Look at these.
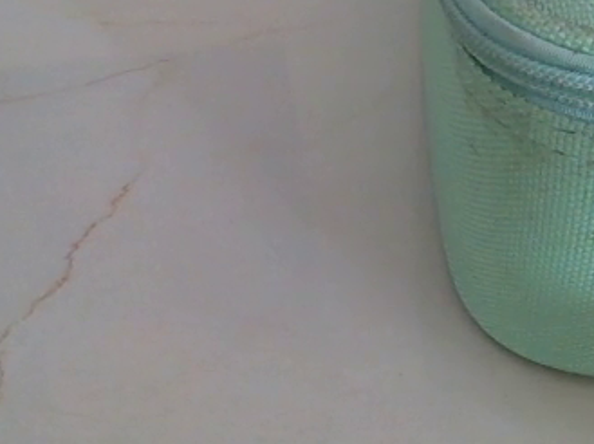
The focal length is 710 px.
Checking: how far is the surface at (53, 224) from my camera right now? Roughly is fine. 23 centimeters
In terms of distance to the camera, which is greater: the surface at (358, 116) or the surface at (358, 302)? The surface at (358, 116)
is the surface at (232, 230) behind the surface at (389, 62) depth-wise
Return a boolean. False
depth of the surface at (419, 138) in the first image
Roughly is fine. 24 centimeters
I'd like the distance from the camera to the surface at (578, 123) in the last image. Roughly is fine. 12 centimeters
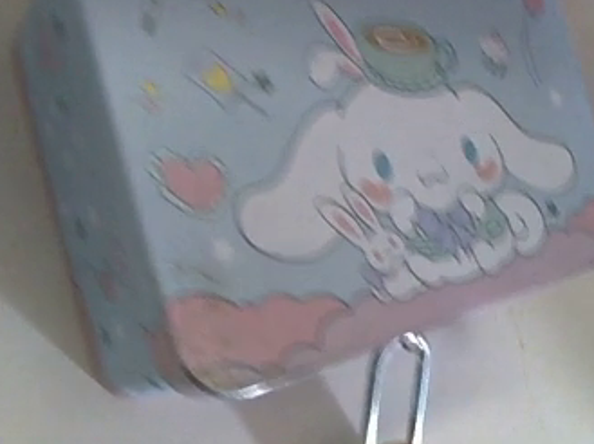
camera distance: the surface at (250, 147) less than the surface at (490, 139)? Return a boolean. True
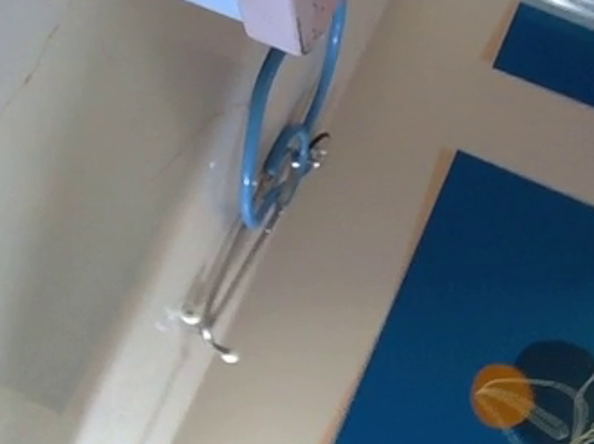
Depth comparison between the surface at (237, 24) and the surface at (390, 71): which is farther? The surface at (390, 71)
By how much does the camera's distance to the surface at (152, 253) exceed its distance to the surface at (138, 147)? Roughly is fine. 7 centimeters
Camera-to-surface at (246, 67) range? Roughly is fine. 39 centimeters
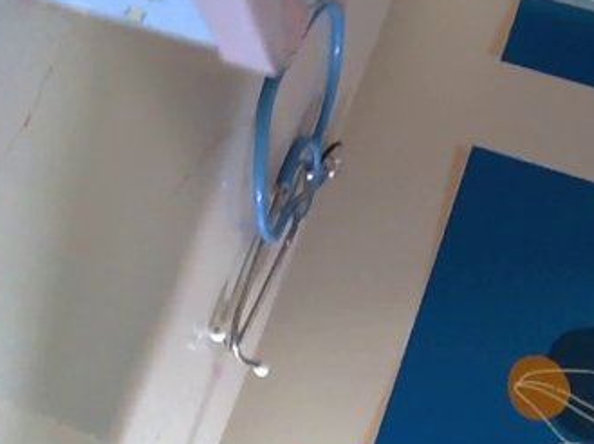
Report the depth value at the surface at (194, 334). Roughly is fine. 44 centimeters
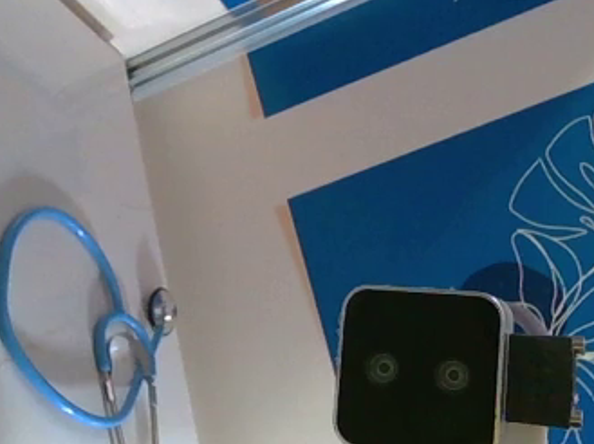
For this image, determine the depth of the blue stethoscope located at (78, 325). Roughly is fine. 56 centimeters
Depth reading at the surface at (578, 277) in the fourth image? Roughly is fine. 72 centimeters
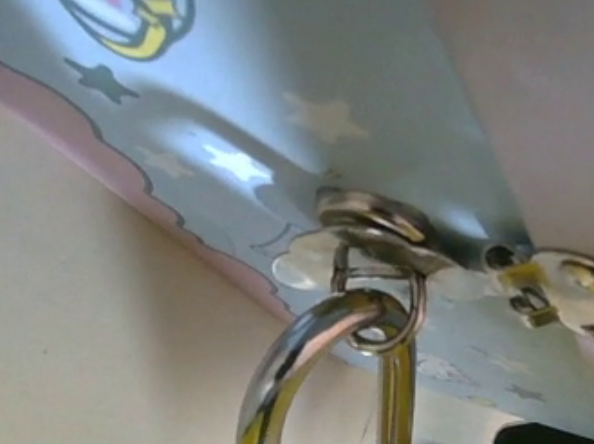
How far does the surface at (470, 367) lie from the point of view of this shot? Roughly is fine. 12 centimeters
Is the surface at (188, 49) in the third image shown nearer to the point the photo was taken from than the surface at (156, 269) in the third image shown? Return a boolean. True
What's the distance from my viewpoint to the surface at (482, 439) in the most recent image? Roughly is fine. 25 centimeters
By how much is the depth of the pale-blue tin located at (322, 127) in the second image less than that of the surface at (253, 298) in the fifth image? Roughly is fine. 60 centimeters
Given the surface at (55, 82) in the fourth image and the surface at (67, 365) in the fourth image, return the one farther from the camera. The surface at (67, 365) in the fourth image
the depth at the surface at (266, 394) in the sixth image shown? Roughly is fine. 8 centimeters
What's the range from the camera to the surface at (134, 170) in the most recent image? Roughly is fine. 9 centimeters
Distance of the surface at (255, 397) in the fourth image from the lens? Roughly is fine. 70 centimeters
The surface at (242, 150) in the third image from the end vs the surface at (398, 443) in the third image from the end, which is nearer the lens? The surface at (242, 150) in the third image from the end
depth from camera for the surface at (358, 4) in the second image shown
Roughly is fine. 21 centimeters
